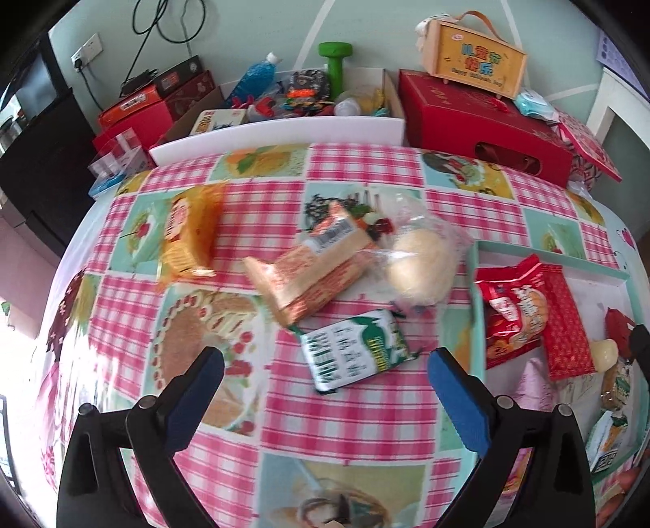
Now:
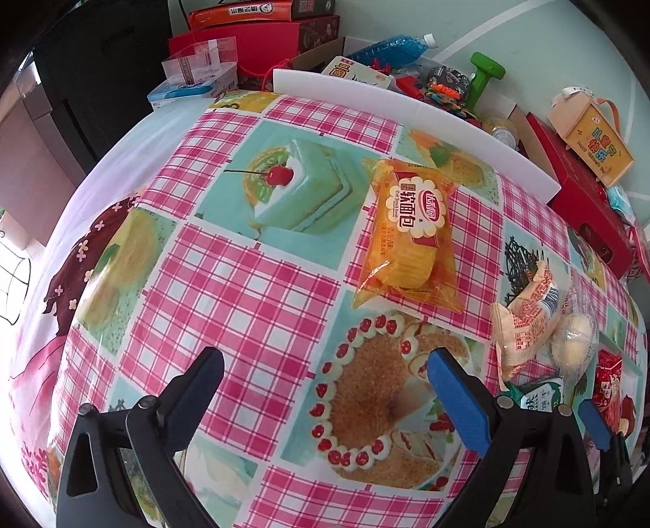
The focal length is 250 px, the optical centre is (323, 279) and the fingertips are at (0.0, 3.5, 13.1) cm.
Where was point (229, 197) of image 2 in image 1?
[122, 253]
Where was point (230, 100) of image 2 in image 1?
[124, 187]
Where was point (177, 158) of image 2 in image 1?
[100, 238]
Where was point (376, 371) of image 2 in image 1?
[184, 331]
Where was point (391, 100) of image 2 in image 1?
[215, 138]
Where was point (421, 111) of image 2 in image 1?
[237, 134]
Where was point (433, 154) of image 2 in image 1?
[240, 165]
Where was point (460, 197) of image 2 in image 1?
[255, 187]
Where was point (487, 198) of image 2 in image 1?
[287, 174]
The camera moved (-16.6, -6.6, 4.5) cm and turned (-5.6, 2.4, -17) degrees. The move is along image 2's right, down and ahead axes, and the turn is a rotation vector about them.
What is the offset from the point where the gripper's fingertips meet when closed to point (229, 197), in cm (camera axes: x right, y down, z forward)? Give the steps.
Match in image 1: (122, 253)
Lens distortion: too large to triangulate
Depth ≈ 17.1 cm
Right of the camera ≈ -7.1 cm
Down from the camera ≈ -6.1 cm
Offset = (right, down, depth) - fingertips = (-7.1, -6.1, 17.1) - (0.0, 3.5, 13.1) = (-7.1, -9.6, 4.0) cm
Between the fingers? no
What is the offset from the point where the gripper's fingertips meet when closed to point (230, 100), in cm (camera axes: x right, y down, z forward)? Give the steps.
Match in image 1: (124, 187)
Lens distortion: too large to triangulate
Depth ≈ 20.3 cm
Right of the camera ≈ -10.0 cm
Down from the camera ≈ -19.1 cm
Offset = (right, down, depth) - fingertips = (-10.0, -19.1, 20.3) - (0.0, 3.5, 13.1) = (-10.0, -22.6, 7.2) cm
Between the fingers? no
